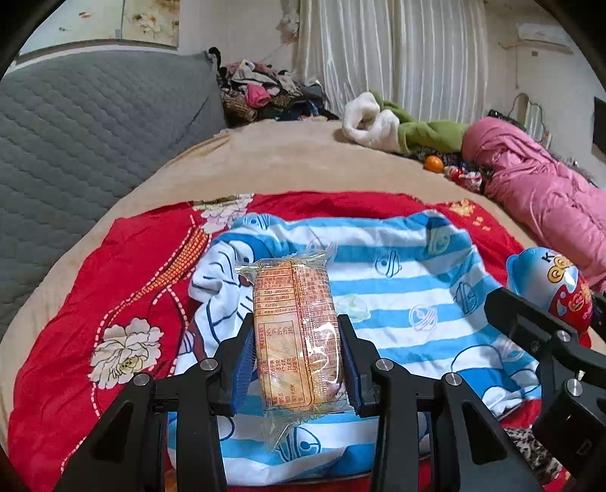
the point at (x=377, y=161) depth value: 0.655 metres.
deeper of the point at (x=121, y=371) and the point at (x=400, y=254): The point at (x=400, y=254).
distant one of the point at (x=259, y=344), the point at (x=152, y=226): The point at (x=152, y=226).
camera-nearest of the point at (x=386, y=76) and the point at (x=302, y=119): The point at (x=302, y=119).
